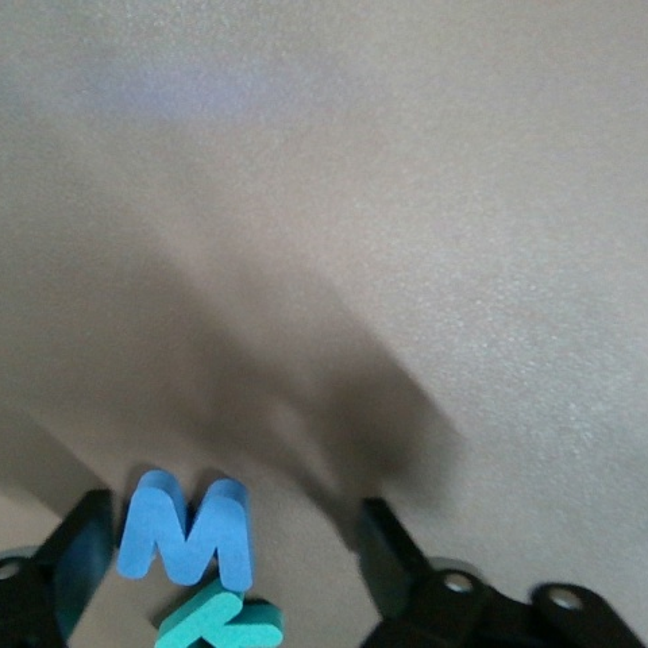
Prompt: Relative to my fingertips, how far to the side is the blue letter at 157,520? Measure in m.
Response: left by 0.02m

